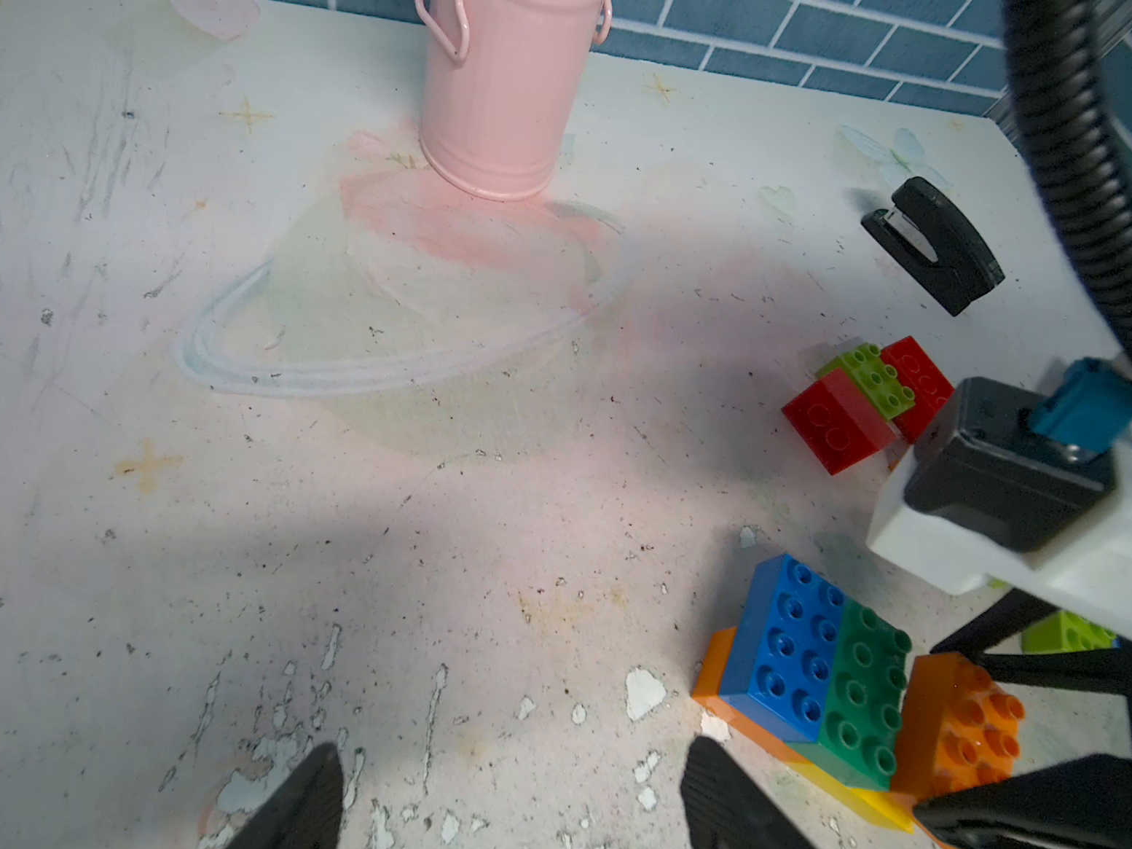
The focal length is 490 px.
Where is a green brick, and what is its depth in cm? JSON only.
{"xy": [853, 751], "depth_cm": 18.7}
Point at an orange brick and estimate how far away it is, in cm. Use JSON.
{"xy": [955, 745], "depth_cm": 17.7}
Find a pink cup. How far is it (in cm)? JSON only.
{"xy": [503, 74], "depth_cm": 25.5}
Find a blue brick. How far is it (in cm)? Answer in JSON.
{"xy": [775, 678], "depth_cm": 19.0}
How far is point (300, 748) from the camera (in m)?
0.182
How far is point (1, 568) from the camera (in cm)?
18.4
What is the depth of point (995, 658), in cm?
19.4
